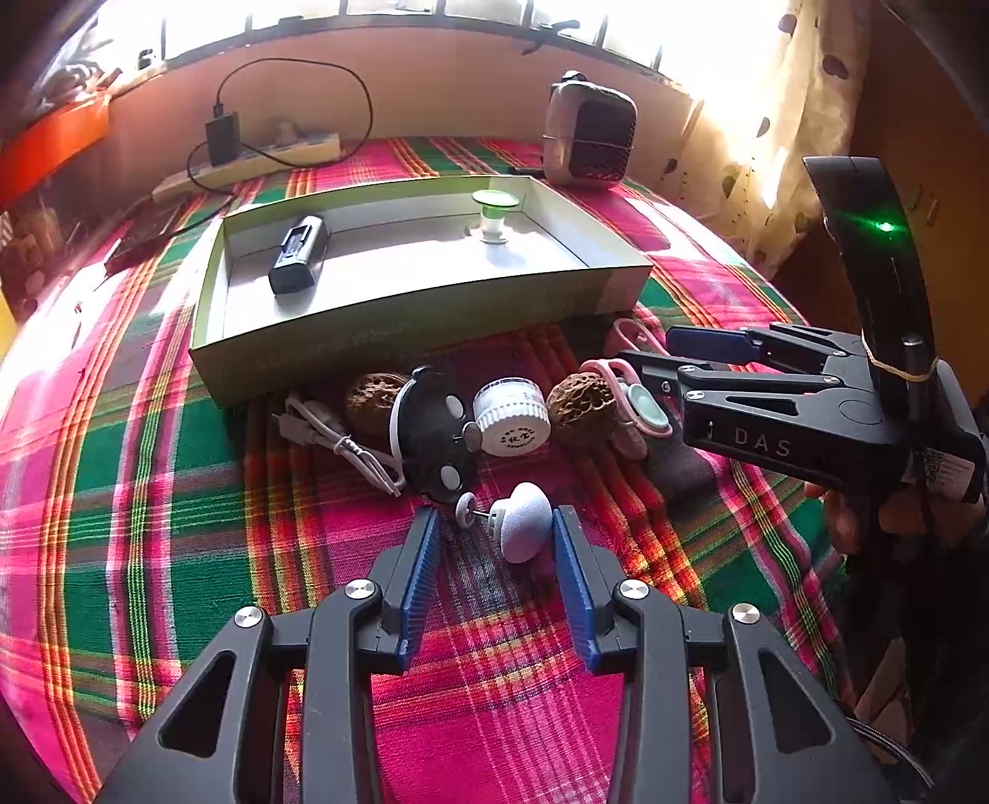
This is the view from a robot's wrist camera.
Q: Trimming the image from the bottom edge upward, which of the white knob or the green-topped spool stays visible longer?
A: the green-topped spool
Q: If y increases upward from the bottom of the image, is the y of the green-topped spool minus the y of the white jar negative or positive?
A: positive
